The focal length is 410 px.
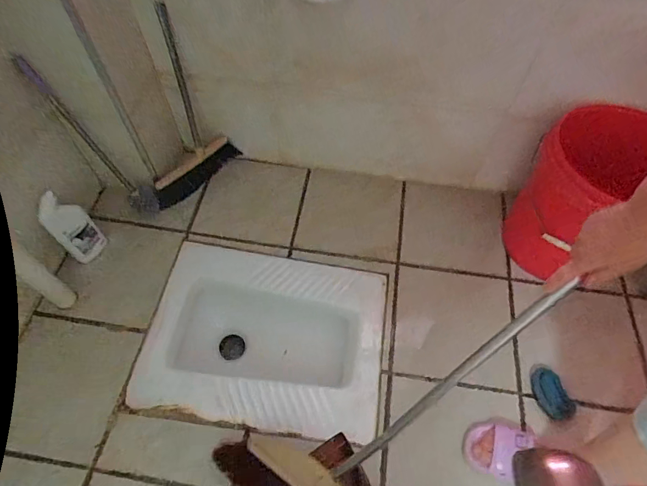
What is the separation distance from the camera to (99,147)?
1.10 meters

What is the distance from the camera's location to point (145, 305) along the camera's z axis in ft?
3.63

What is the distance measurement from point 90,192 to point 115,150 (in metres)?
0.15

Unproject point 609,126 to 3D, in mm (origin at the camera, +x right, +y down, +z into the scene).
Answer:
(647, -263, 920)

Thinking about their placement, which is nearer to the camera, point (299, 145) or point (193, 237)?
point (193, 237)

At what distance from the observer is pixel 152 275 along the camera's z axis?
1.13 meters

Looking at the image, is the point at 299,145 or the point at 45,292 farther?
the point at 299,145

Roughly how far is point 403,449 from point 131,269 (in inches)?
32.94

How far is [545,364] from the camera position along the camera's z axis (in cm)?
104.3

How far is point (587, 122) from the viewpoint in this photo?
92.4 centimetres

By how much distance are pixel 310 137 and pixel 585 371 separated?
1017 millimetres

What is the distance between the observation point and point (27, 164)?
3.537ft

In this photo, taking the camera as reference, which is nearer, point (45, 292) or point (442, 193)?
point (45, 292)

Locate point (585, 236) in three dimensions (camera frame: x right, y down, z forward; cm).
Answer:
(31.5, -0.8, 48.9)

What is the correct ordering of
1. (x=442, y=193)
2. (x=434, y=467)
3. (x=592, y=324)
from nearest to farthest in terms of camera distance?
(x=434, y=467) → (x=592, y=324) → (x=442, y=193)

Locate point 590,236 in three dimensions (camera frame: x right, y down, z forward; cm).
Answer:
(31.9, -0.8, 48.5)

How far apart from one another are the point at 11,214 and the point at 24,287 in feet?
0.77

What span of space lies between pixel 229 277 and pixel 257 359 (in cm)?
24.8

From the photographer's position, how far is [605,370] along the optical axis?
1015mm

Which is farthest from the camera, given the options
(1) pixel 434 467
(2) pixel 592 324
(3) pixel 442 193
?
(3) pixel 442 193

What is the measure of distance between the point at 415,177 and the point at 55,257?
1.06 meters

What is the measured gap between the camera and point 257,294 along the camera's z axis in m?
1.14

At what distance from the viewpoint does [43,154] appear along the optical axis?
1.08 meters
